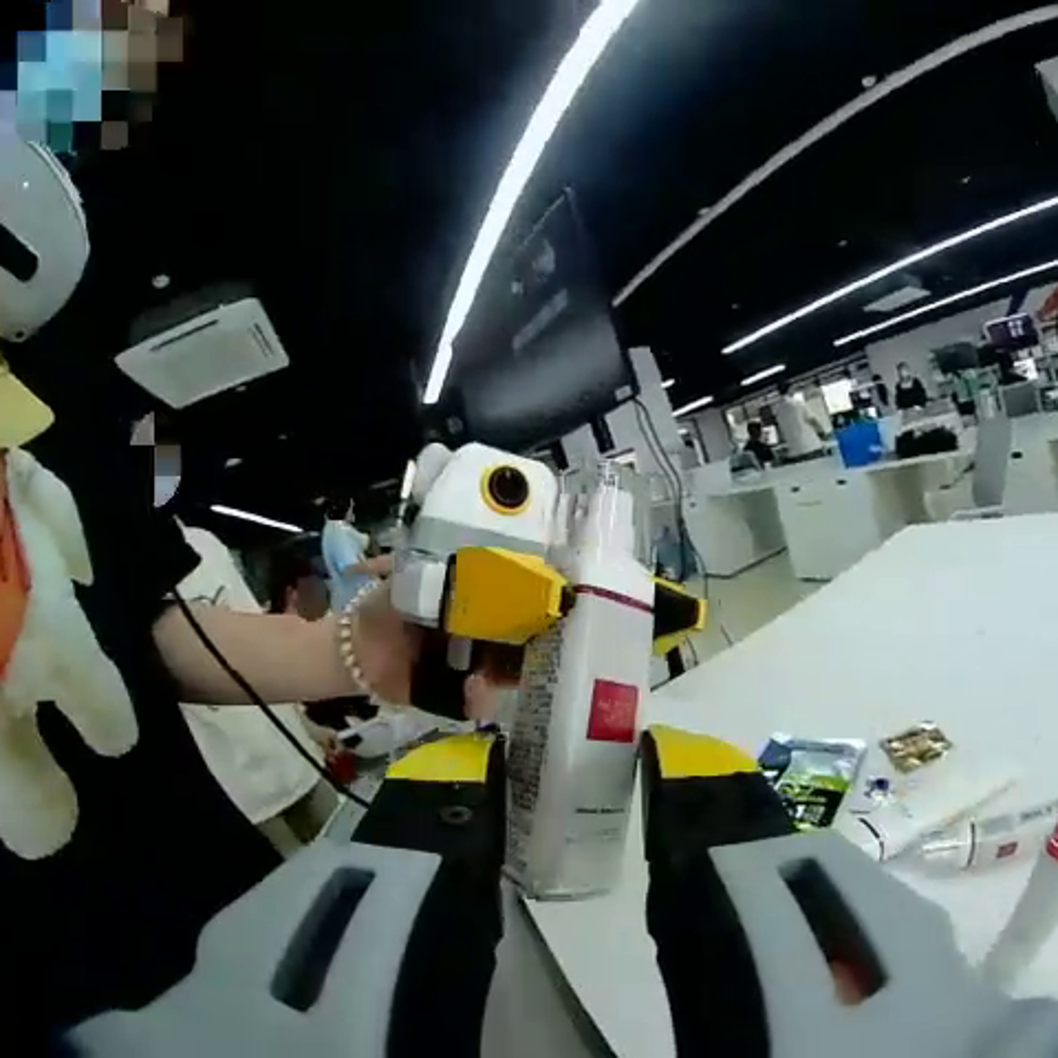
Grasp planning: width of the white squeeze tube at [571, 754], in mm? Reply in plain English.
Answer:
I'd estimate 30 millimeters.
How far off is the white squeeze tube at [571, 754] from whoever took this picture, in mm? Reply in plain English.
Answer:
Depth: 93 millimeters.
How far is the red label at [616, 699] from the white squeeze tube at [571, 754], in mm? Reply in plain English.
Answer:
Around 17 millimeters, point to point.
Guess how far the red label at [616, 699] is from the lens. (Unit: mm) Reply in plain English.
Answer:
Maybe 101 millimeters.
